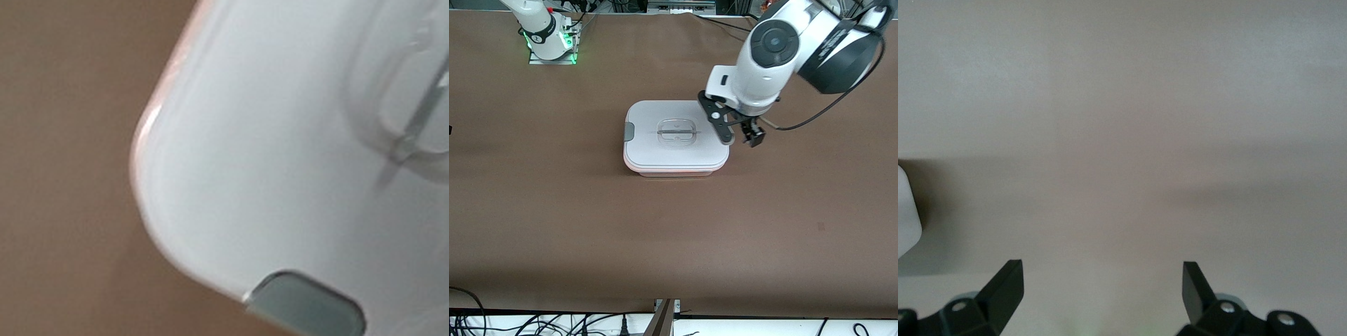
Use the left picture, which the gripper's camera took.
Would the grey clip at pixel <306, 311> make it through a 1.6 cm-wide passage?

No

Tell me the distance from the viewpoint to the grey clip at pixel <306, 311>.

32.9 cm

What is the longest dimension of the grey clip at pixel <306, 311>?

6.1 cm

